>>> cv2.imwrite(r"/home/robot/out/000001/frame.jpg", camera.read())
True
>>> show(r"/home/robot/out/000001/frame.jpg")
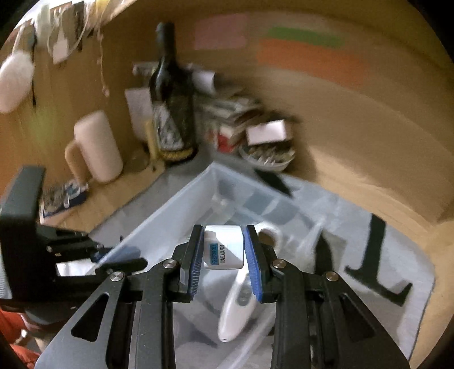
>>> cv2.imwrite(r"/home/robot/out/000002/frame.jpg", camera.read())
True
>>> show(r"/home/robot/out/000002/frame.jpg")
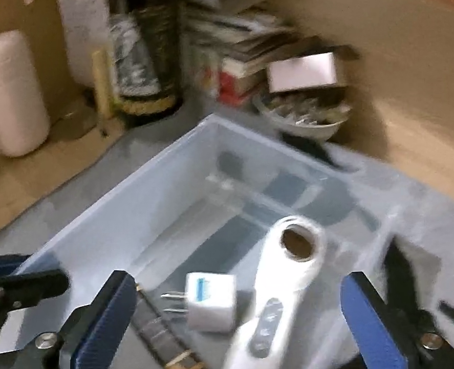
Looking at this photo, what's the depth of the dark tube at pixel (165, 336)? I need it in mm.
186
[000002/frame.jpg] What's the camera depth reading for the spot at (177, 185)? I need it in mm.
250
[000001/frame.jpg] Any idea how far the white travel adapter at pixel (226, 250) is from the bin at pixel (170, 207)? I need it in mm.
104
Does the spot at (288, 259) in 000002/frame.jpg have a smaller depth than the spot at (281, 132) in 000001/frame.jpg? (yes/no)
yes
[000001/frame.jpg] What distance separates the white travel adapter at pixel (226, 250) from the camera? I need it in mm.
114
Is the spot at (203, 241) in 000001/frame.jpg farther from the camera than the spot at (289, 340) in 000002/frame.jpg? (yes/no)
no
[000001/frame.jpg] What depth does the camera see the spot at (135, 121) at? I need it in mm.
379
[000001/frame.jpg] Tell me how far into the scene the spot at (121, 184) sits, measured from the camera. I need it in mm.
341
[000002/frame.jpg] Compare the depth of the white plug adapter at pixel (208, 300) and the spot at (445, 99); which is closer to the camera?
white plug adapter at pixel (208, 300)
